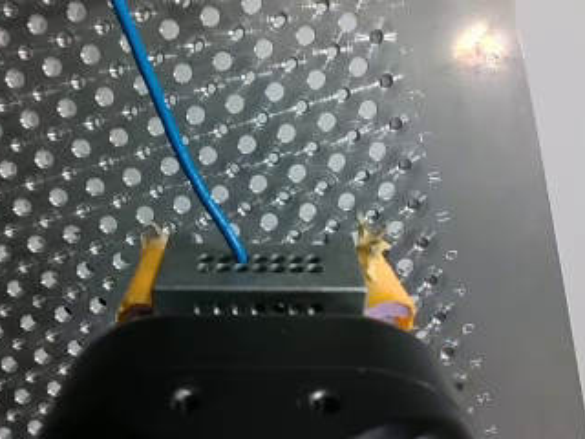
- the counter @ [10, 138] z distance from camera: 0.269 m
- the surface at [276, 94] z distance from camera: 0.259 m
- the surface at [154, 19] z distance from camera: 0.254 m
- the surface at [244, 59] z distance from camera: 0.257 m
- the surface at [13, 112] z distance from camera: 0.266 m
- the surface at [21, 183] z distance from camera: 0.274 m
